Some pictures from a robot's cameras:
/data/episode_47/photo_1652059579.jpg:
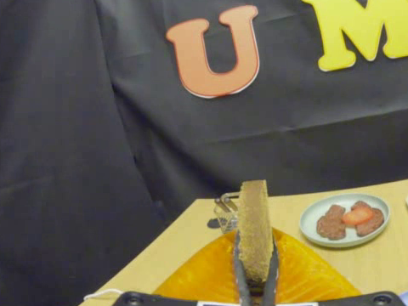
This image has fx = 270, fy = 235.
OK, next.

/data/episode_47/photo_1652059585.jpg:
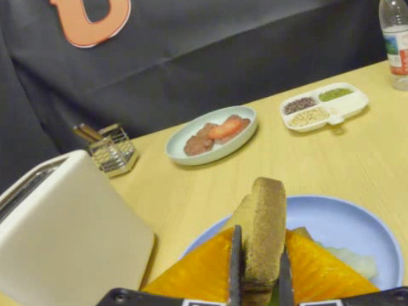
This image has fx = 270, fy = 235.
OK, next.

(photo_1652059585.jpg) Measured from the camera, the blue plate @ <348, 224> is 23.0 cm away.
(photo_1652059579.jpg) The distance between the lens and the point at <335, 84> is 72.6 cm.
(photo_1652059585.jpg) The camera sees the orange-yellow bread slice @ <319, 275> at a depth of 9.4 cm.
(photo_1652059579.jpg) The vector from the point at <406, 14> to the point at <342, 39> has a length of 23.7 cm.
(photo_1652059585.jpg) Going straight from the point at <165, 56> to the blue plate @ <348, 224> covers 76.2 cm.
